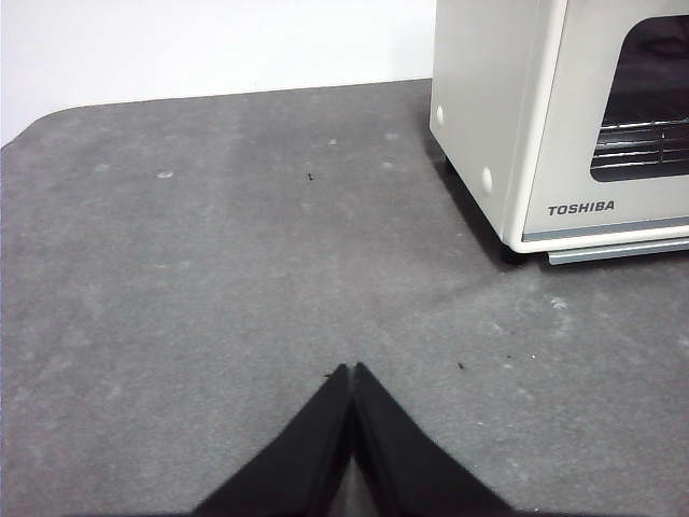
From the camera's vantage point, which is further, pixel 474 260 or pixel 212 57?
pixel 212 57

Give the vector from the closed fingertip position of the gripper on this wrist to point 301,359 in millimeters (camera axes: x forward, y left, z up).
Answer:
(160, 30, -28)

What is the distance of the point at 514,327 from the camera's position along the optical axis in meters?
0.296

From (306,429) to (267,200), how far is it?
1.200 ft

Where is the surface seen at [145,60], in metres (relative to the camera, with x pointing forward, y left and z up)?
(0.646, 0.272, 0.261)

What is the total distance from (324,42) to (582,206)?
481mm

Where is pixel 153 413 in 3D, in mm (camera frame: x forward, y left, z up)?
(257, 104, -80)

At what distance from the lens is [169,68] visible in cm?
65.5

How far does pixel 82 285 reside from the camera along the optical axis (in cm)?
34.8

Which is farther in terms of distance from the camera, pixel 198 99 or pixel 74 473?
pixel 198 99

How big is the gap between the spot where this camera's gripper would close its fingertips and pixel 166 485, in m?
0.152

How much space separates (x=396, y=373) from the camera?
271 mm

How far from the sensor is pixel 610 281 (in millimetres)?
327

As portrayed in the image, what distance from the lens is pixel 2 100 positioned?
0.647 m

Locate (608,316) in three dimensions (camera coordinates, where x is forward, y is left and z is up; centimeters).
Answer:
(30.0, -15.6, -3.5)

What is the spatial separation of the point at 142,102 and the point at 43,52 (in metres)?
0.127

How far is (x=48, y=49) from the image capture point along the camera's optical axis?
0.621 meters

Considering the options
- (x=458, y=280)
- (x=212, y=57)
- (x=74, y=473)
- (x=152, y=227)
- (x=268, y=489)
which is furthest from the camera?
(x=212, y=57)

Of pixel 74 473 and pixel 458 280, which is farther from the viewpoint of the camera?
pixel 458 280

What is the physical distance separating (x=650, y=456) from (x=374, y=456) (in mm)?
204

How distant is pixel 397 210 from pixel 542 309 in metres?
0.153

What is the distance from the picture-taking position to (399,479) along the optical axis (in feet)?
0.235

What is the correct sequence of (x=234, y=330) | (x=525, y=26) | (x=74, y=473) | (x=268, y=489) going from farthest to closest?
(x=234, y=330), (x=525, y=26), (x=74, y=473), (x=268, y=489)

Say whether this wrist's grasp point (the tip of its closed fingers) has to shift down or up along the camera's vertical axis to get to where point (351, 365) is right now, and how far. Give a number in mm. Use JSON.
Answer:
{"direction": "down", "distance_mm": 30}

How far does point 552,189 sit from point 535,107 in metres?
0.054

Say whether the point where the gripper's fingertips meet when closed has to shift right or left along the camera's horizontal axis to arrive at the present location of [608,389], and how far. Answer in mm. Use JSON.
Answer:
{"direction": "right", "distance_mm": 132}

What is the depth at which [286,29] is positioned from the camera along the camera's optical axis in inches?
25.46
